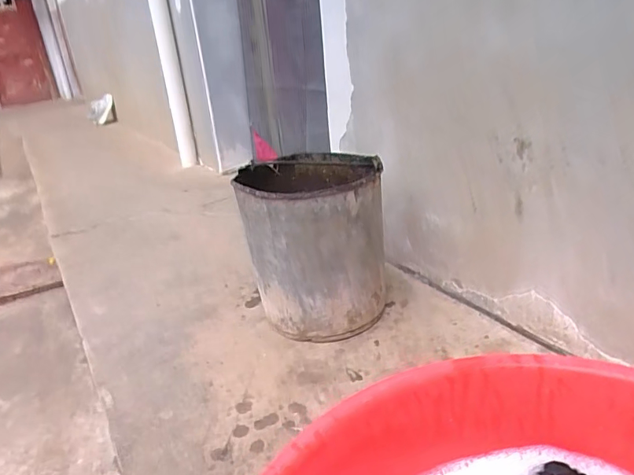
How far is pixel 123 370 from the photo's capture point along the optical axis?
918mm

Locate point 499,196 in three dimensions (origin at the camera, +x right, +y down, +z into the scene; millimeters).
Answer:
(328, -74, 863)

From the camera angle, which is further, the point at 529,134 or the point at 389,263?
the point at 389,263

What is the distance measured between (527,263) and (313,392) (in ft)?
1.442

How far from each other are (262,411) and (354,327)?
254mm

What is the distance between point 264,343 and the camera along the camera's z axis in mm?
973

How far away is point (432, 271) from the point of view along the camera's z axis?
1078mm

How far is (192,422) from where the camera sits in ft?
2.607

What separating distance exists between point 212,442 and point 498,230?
2.026 feet

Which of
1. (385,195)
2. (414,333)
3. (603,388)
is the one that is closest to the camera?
(603,388)

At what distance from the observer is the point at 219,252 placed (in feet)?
4.725

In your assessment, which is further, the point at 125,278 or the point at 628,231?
the point at 125,278

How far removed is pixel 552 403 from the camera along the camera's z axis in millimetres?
561

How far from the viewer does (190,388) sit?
0.861 m

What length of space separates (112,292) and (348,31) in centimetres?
83.9

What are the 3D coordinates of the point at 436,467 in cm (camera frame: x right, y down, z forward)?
(14.4, 27.8, 57.9)

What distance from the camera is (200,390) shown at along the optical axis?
2.797ft

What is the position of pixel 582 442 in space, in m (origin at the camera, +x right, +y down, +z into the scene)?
(0.309, 0.238, 0.558)

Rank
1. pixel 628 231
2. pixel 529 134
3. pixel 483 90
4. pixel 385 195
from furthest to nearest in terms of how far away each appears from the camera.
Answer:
1. pixel 385 195
2. pixel 483 90
3. pixel 529 134
4. pixel 628 231

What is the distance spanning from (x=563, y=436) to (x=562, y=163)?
1.293 ft

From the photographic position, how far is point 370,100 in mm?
1117

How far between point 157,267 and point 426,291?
0.729m

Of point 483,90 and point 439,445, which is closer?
point 439,445
